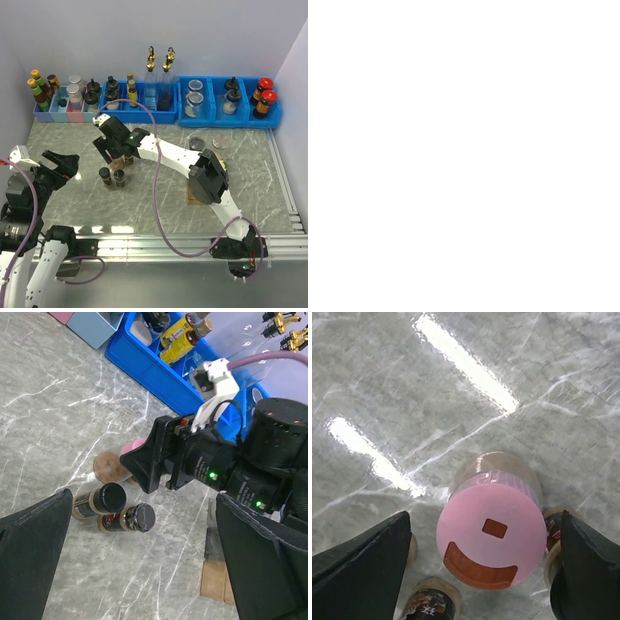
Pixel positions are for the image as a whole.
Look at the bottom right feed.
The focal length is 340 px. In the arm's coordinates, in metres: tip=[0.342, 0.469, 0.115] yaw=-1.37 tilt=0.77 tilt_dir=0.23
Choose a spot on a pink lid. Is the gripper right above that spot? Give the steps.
Pink lid: at (490, 526)
Where the gripper would land: (483, 520)
Gap right in the image ≈ 0.004 m
Gap up in the image ≈ 0.000 m
Image right, in the arm's axes = (cos(yaw), sin(yaw)) = (cos(-1.37), sin(-1.37)) = (0.199, -0.980)
Image up, in the arm's axes = (-sin(yaw), cos(yaw)) = (0.980, 0.199)
Move = gap right · image right + gap up · image up = 0.004 · (0.199, -0.980) + 0.000 · (0.980, 0.199) = (0.001, -0.004) m
New position = tip + move = (0.342, 0.469) + (0.001, -0.004) = (0.343, 0.465) m
Distance to move = √(0.001² + (-0.004)²) = 0.004 m
Lined up (within 0.02 m)? 0.004 < 0.02, so yes
